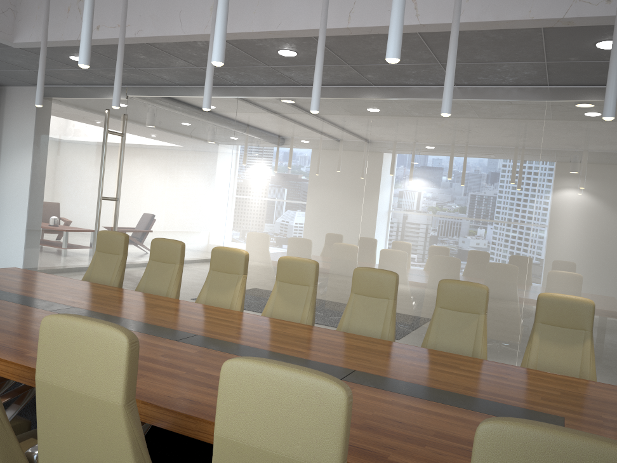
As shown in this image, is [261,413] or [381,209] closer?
[261,413]

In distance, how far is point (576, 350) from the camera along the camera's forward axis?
4507mm

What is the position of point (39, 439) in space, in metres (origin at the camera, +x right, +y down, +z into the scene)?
(-1.05, 0.81, 2.20)

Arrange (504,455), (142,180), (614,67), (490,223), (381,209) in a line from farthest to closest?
(142,180), (381,209), (490,223), (614,67), (504,455)

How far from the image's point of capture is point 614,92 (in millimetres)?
3456

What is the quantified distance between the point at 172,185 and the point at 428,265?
394 cm

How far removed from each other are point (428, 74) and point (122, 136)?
4918 mm

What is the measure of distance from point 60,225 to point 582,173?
7.74 meters

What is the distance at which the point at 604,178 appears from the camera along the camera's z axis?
236 inches

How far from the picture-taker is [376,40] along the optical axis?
5.20 metres

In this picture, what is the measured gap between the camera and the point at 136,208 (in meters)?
8.60

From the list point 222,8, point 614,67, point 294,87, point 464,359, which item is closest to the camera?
point 222,8

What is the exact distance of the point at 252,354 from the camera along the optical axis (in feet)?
12.2

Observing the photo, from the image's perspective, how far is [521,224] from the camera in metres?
6.33

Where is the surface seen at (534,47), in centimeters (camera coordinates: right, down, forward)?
(199, -162, 497)

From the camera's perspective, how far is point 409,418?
111 inches

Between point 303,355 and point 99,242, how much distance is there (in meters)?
3.71

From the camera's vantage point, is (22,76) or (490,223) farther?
(22,76)

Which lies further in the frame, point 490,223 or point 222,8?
point 490,223

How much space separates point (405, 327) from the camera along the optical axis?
270 inches

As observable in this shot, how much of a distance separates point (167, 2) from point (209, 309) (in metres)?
3.14

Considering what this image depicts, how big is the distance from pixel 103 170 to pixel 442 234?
5.22m

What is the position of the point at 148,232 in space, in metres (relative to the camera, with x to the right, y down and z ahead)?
(-2.43, 0.01, 8.50)
